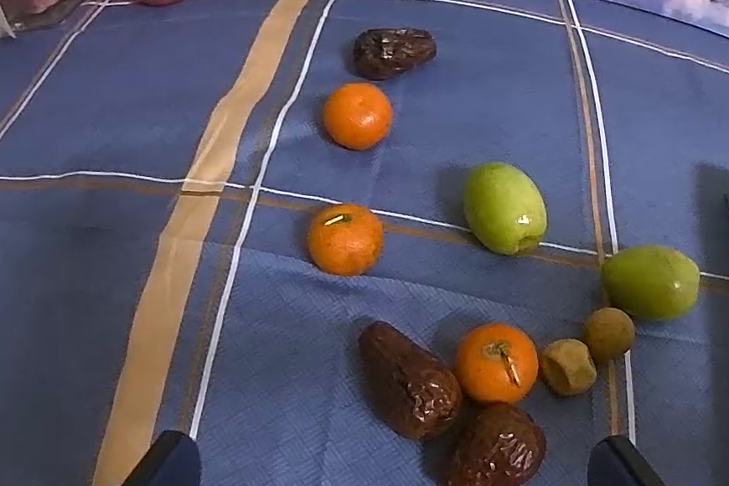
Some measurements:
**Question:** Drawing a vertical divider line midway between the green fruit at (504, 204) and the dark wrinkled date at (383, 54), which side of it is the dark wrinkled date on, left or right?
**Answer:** Left

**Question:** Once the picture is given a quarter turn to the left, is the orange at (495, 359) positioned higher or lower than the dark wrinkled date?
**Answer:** Higher

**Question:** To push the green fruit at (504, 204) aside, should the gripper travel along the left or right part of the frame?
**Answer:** Right

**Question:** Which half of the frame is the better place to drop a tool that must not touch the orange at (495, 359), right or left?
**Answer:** Left

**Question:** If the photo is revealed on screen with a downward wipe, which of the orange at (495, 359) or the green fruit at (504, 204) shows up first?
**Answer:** The green fruit

